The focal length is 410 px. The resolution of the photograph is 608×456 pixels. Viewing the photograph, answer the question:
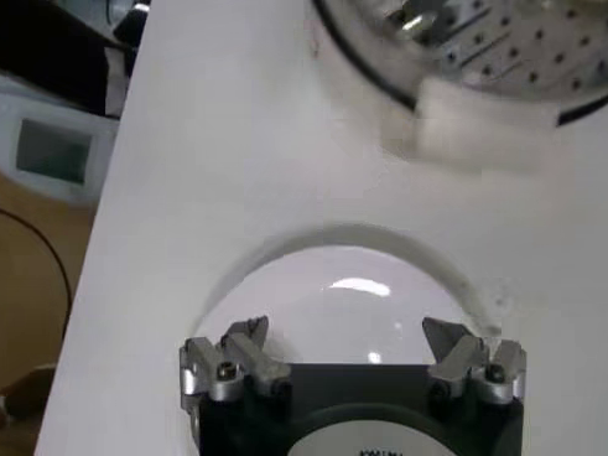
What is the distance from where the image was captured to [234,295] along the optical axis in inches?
16.07

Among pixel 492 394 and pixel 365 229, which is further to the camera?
pixel 365 229

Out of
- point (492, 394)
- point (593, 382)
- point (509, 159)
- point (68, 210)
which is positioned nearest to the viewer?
point (492, 394)

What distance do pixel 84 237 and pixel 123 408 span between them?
2.974ft

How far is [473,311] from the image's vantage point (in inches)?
16.65

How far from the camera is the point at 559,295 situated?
42.0cm

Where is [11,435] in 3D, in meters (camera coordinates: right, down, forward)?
(-0.835, 0.594, 1.202)

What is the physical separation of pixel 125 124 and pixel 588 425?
59.4 cm

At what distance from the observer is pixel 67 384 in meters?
0.434

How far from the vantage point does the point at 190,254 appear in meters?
0.438

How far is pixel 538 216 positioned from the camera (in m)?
0.427

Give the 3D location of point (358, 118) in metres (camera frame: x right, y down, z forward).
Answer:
(0.060, -0.119, 0.440)

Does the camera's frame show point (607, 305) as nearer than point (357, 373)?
No

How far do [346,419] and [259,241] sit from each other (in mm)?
312

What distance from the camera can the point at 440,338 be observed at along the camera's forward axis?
0.631ft

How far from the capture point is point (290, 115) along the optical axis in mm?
444

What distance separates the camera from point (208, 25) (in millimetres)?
454

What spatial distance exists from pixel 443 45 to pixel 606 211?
289 millimetres

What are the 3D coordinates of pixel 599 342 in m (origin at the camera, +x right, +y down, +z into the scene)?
(0.320, 0.124, 0.416)

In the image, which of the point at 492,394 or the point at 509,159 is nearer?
the point at 492,394

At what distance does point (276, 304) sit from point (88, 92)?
0.758 meters

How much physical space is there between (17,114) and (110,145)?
22.9 cm

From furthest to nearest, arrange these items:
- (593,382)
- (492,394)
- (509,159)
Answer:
1. (593,382)
2. (509,159)
3. (492,394)
